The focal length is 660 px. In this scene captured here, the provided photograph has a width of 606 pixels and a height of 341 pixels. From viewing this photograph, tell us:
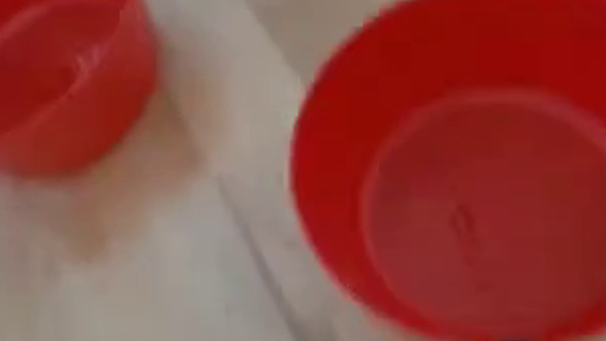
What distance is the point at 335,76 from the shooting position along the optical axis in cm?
21.6

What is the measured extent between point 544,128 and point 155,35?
0.556 feet

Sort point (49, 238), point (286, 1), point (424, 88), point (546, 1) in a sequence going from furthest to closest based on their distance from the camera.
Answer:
point (286, 1), point (49, 238), point (424, 88), point (546, 1)

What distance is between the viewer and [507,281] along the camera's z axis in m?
0.215

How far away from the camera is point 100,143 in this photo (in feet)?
0.904

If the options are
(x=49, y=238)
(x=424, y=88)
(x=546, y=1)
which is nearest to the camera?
(x=546, y=1)

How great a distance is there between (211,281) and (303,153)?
0.226 feet

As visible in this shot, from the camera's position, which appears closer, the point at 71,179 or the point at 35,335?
the point at 35,335

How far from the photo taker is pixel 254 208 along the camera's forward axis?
257 mm

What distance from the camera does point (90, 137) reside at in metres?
0.267

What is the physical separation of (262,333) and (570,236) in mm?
111

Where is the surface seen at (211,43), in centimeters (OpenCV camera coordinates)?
(-4.0, -5.6, 30.3)

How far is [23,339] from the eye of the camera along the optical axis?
0.253 m

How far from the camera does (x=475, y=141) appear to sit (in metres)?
0.243

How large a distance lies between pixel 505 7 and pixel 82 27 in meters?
0.197

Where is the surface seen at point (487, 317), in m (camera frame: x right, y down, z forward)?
(0.061, 0.048, 0.210)

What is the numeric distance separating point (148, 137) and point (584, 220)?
6.98 inches

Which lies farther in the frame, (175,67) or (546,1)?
(175,67)

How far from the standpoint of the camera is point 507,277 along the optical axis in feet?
0.707

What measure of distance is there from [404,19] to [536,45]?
0.045m

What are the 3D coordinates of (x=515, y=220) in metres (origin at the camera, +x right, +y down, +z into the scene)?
(0.074, 0.017, 0.225)

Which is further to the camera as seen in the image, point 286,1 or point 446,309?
point 286,1

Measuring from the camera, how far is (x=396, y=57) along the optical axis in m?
0.225
